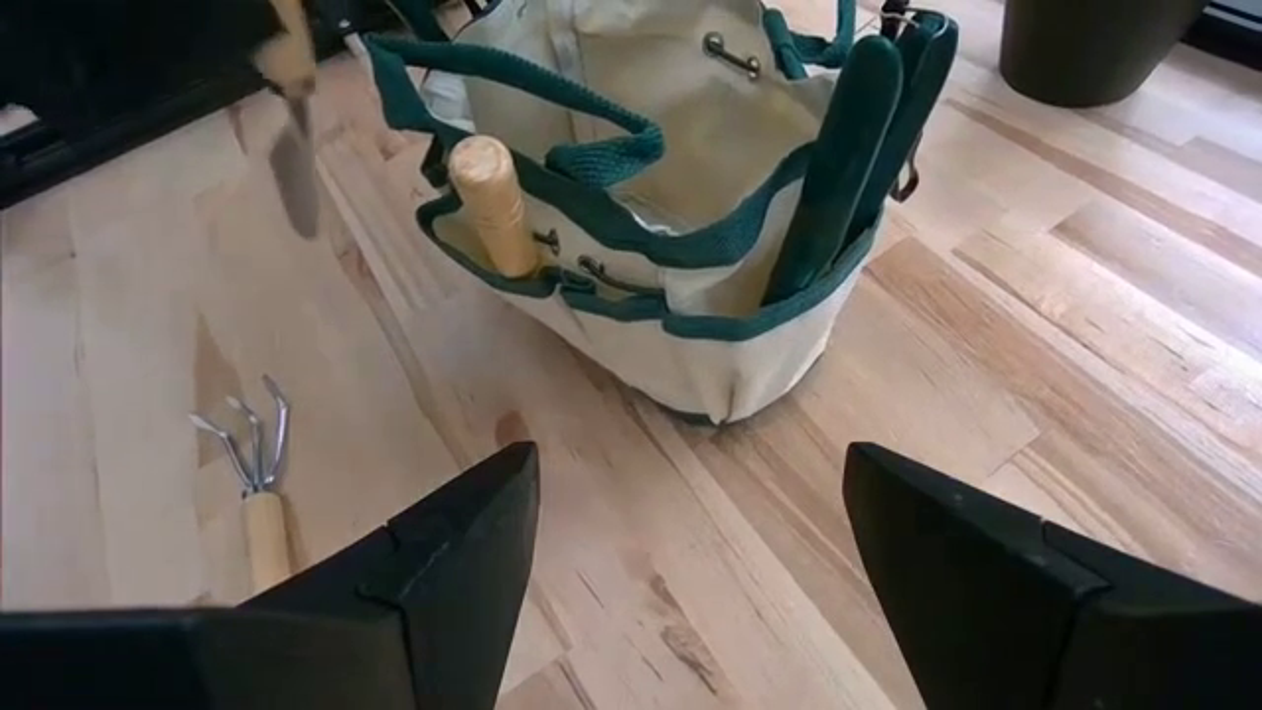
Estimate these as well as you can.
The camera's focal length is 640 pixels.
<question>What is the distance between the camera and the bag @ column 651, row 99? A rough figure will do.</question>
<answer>Approximately 29 centimeters.</answer>
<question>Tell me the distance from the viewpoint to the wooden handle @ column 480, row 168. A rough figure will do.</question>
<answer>I'd estimate 19 centimeters.</answer>
